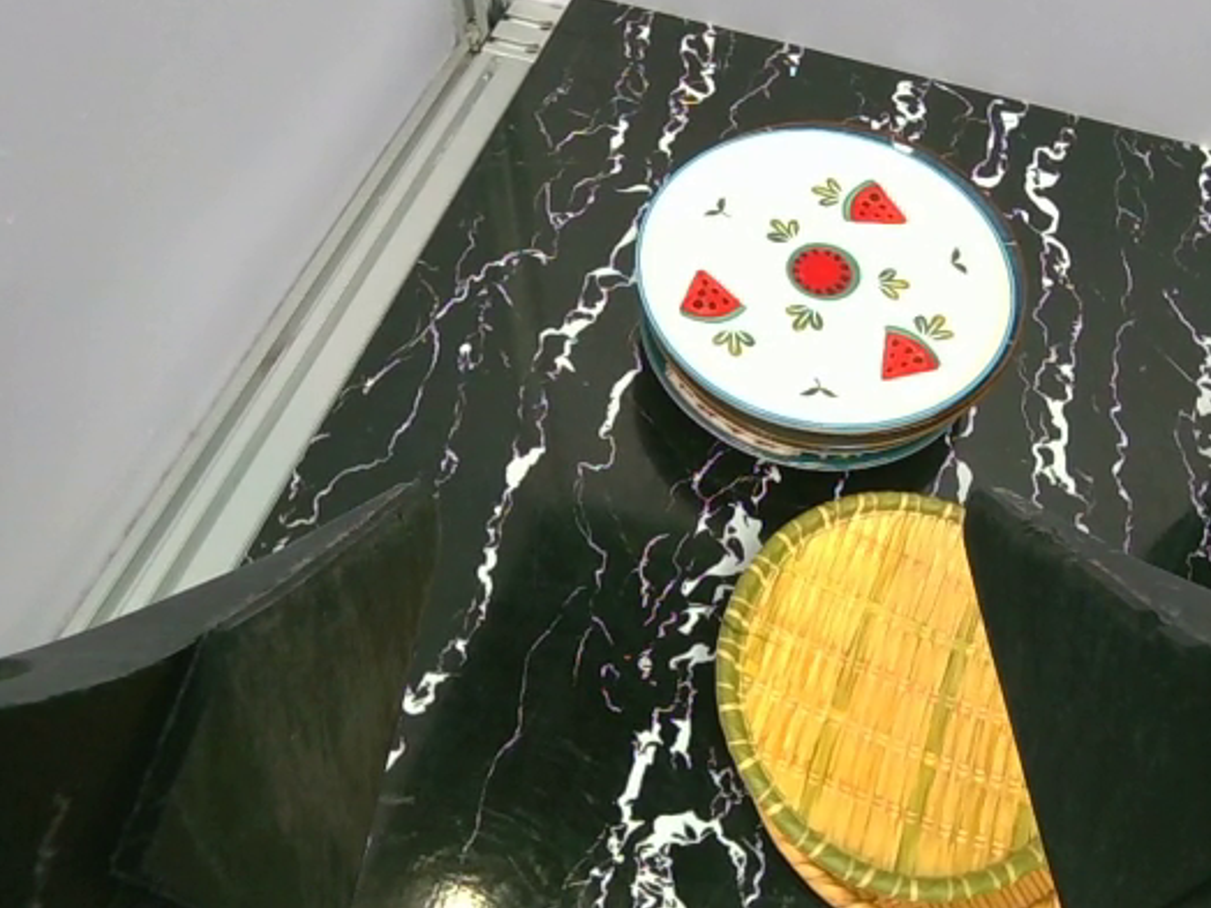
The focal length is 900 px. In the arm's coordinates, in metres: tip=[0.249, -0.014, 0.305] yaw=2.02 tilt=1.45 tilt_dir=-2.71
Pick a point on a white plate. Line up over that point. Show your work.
White plate: pixel (826, 276)
Spot straight below the gripper: (655, 809)
Gap right in the image ≈ 0.082 m
Gap up in the image ≈ 0.265 m
Image right, in the arm's axes = (cos(yaw), sin(yaw)) = (cos(2.02), sin(2.02)) = (-0.434, 0.901)
Image up, in the arm's axes = (-sin(yaw), cos(yaw)) = (-0.901, -0.434)
Move = gap right * image right + gap up * image up = 0.082 * (-0.434, 0.901) + 0.265 * (-0.901, -0.434) = (-0.274, -0.041) m
New position = tip + move = (0.249, -0.014) + (-0.274, -0.041) = (-0.025, -0.055) m
Length of the move = sqrt((-0.274)^2 + (-0.041)^2) = 0.277 m
Lined up before moving (within 0.02 m)? 0.277 >= 0.02, so no
